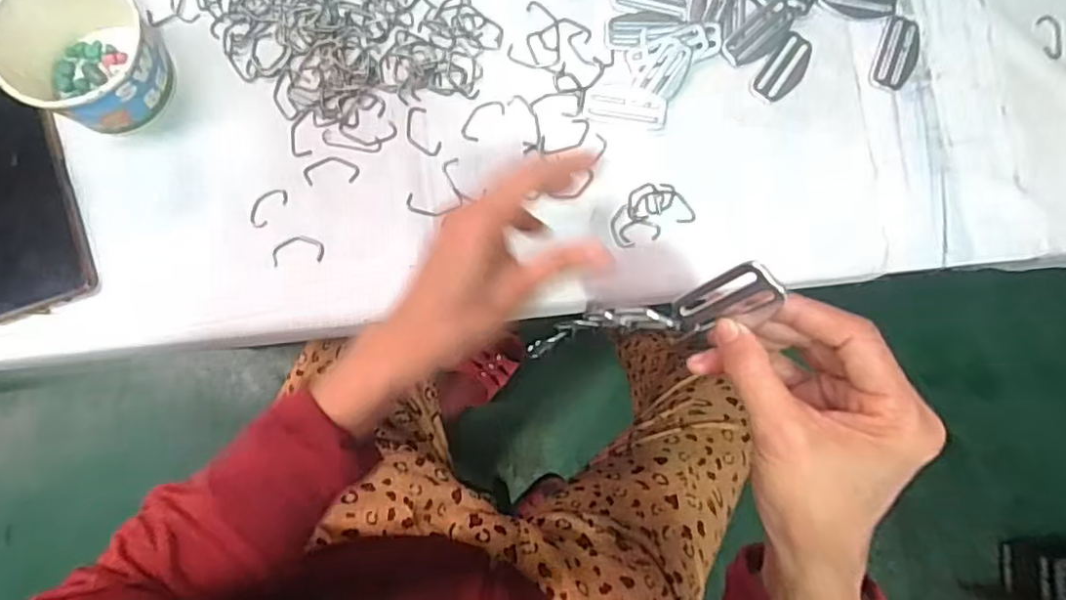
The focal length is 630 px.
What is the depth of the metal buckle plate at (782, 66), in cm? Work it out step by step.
Endpoints: (808, 41), (760, 96)
Real size ≈ 5.6 cm
Size in pixels = √((808 - 760)² + (96 - 41)²) = 73 px
Distance = focal length × real size / size in pixels = 630 × 5.6 / 73 = 48.3 cm
